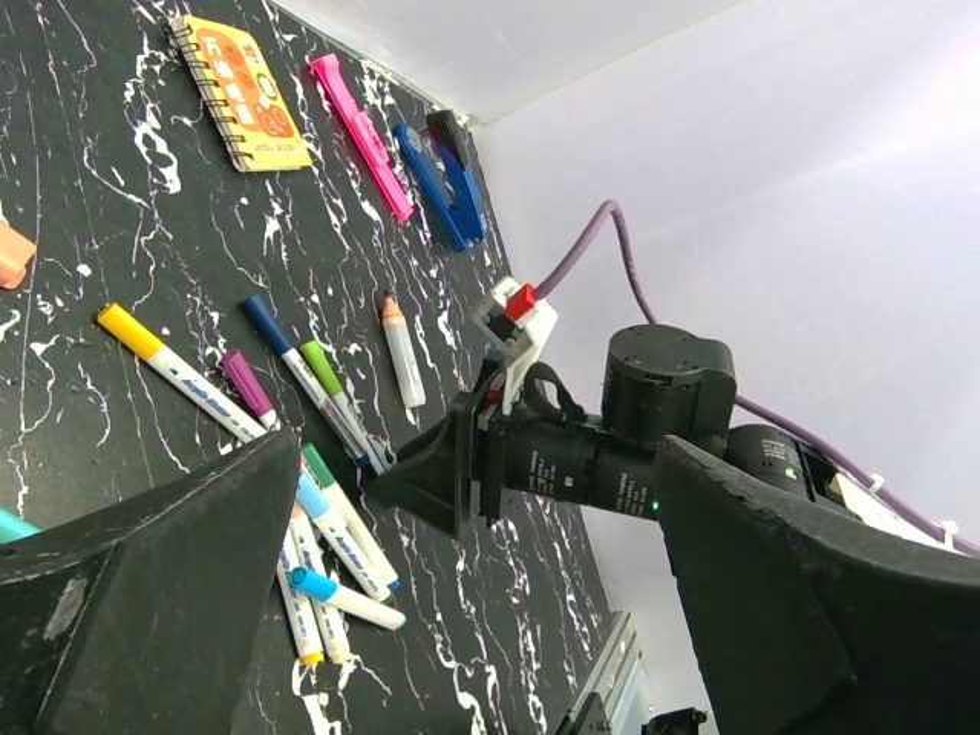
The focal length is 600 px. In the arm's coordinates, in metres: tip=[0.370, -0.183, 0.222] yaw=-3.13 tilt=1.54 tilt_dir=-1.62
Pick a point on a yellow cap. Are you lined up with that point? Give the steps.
Yellow cap: pixel (114, 317)
Spot straight below the gripper: (10, 570)
Gap right in the image ≈ -0.011 m (measured parallel to the ground, though from here the point appears right of the landing spot)
Gap up in the image ≈ 0.119 m
Image right, in the arm's axes = (cos(yaw), sin(yaw)) = (cos(-3.13), sin(-3.13)) = (-1.000, -0.012)
Image up, in the arm's axes = (-sin(yaw), cos(yaw)) = (0.012, -1.000)
Move = gap right · image right + gap up · image up = -0.011 · (-1.000, -0.012) + 0.119 · (0.012, -1.000) = (0.012, -0.119) m
New position = tip + move = (0.370, -0.183) + (0.012, -0.119) = (0.382, -0.302) m
Length of the move = √(0.012² + (-0.119)²) = 0.120 m
Lined up (within 0.02 m)? 0.120 ≥ 0.02, so no
